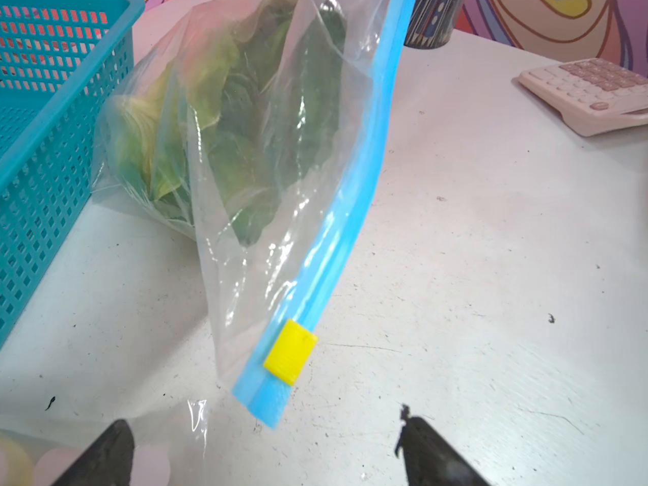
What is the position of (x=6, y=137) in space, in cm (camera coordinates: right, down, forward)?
(-34.5, -10.8, 31.9)

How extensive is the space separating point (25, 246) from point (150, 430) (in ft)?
0.479

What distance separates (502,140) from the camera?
404 mm

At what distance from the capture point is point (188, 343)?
232 millimetres

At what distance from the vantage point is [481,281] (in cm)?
29.8

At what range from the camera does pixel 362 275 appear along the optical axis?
0.286 m

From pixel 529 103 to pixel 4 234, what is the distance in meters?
0.528

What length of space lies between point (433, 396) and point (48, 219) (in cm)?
29.8

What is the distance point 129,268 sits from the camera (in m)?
0.257

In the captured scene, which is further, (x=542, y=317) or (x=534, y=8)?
(x=534, y=8)

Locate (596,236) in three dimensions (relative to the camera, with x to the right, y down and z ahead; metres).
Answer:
(0.229, -0.005, 0.340)

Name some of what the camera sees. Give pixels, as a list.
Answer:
- yellow slider (290, 353)
- zip-top bag (247, 274)

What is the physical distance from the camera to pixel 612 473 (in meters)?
0.232

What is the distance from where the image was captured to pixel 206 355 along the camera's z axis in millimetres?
229

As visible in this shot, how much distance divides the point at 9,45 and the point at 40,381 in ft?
1.141

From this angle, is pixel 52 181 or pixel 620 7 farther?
pixel 620 7

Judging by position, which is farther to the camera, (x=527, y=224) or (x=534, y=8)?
(x=534, y=8)

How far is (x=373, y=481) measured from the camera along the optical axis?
20.7cm
